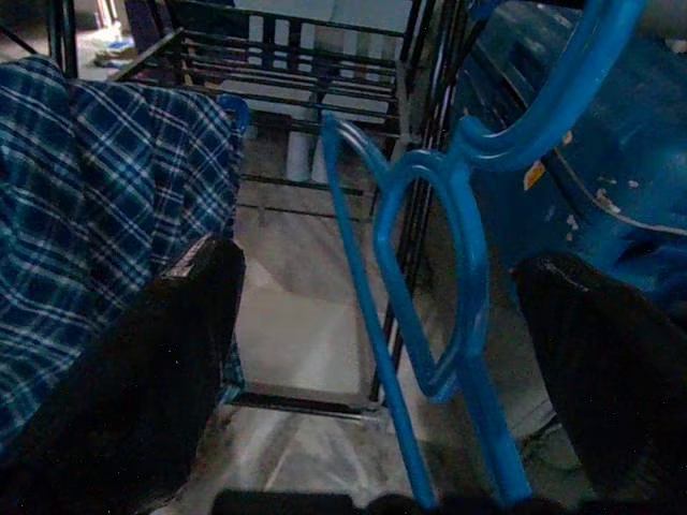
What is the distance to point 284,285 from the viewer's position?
3.442ft

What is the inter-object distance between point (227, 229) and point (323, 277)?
78.3 cm

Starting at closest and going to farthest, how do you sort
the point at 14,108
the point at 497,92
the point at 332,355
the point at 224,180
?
1. the point at 14,108
2. the point at 224,180
3. the point at 497,92
4. the point at 332,355

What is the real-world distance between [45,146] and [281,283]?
863mm

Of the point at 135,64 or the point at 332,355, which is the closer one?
the point at 135,64

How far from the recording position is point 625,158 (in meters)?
0.384

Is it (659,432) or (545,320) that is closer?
(659,432)

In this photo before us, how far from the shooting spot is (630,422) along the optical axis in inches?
2.63

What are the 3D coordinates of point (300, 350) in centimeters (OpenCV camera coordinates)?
(-9.8, 21.3, 92.3)

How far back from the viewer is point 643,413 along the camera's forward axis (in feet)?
0.211

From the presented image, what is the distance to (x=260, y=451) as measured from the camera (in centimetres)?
77.3

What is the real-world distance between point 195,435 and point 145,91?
0.221 metres

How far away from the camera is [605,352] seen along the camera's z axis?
71mm

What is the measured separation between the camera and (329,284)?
1.056m

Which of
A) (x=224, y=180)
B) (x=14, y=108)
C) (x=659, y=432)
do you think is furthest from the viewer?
(x=224, y=180)

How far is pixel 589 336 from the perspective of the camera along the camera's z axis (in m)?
0.075

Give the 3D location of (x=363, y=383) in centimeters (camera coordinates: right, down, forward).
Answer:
(3.5, 27.0, 87.8)

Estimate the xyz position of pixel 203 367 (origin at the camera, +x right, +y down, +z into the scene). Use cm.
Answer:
(-2.5, 2.1, 7.7)

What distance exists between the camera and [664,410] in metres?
0.061

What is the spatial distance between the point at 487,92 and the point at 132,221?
554mm

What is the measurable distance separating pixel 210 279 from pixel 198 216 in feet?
0.685

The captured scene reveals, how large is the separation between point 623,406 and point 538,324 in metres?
0.025

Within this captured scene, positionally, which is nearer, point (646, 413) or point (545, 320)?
point (646, 413)
